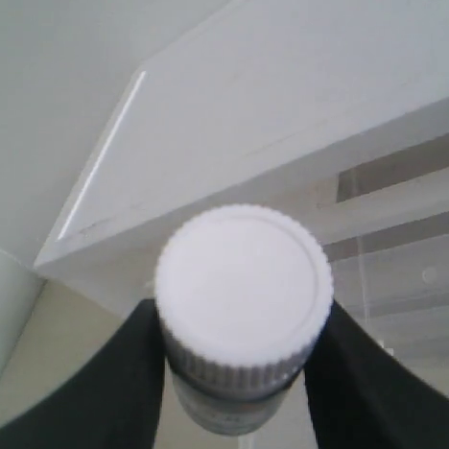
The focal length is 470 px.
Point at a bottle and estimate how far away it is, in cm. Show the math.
Position in the image: (243, 275)
Endpoints: (155, 277), (308, 353)
Apparent size = √((308 - 155)² + (353 - 277)²) = 171 px
Actual size ≈ 3.4 cm
Distance = focal length × actual size / apparent size = 470 × 3.4 / 171 = 9.3 cm
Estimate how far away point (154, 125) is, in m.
0.389
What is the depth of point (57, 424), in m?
0.066
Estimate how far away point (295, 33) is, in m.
0.314
